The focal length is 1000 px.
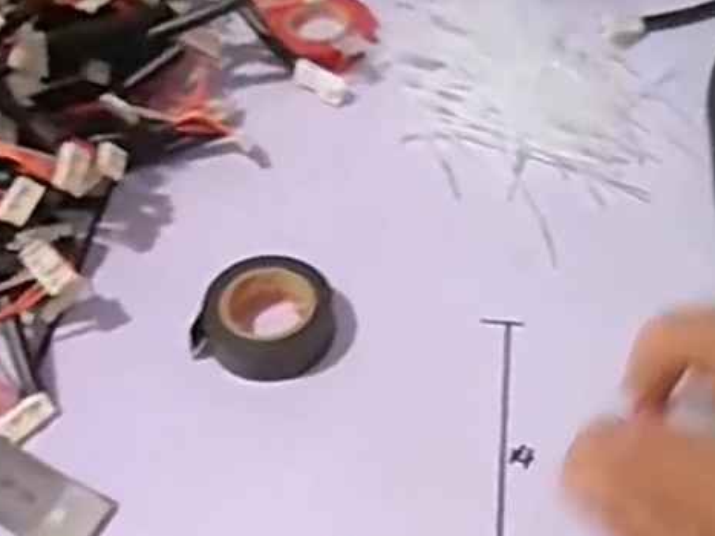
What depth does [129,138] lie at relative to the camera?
0.471 m

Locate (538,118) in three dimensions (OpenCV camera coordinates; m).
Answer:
(0.090, -0.074, 0.487)

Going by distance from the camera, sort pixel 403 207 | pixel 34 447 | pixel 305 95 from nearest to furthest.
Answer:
pixel 34 447 → pixel 403 207 → pixel 305 95

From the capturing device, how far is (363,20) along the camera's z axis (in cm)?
54.1

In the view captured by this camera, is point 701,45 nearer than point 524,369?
No

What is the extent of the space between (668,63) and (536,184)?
0.116 m

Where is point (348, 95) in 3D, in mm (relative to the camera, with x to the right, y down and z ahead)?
(-3, -87, 505)

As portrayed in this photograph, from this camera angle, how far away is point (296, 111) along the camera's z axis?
0.504 meters

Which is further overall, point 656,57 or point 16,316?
point 656,57

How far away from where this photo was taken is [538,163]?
0.472 meters

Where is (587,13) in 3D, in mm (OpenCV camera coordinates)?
(126, -140, 534)

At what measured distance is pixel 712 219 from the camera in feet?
1.462

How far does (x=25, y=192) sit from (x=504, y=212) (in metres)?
0.203

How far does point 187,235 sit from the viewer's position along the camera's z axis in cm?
45.2

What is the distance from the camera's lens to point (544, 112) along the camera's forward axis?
1.604ft

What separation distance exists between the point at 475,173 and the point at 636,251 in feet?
0.281

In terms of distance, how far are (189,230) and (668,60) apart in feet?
0.867

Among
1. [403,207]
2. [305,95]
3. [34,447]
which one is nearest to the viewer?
[34,447]

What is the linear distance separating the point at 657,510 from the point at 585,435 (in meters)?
0.031

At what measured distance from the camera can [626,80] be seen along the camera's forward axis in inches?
19.90

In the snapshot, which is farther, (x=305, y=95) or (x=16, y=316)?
(x=305, y=95)

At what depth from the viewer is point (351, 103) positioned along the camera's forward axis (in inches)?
19.88

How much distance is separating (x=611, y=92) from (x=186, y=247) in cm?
22.5
